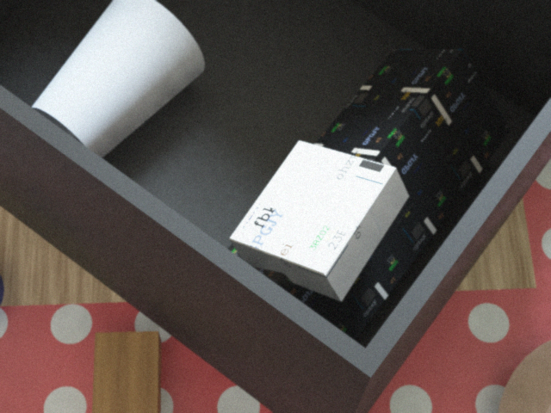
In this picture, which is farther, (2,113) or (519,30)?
(519,30)

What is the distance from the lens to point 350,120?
66.7cm

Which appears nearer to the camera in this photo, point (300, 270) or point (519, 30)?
point (300, 270)

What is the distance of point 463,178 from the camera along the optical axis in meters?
0.666

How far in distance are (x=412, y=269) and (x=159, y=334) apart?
0.178m

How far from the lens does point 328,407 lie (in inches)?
21.35

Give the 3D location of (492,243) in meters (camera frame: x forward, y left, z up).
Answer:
(0.707, -0.152, -0.026)

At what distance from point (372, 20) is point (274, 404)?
31.1 centimetres

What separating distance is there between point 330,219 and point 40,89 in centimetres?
28.3

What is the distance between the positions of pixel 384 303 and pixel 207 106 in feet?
0.640

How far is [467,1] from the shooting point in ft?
2.262

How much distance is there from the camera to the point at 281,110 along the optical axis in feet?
2.433

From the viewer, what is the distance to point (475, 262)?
0.698 meters

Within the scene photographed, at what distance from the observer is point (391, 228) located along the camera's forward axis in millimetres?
633

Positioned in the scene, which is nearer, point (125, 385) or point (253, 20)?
point (125, 385)

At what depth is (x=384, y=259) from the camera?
0.633 metres

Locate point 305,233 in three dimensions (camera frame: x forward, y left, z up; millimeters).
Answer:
(574, -17, -15)
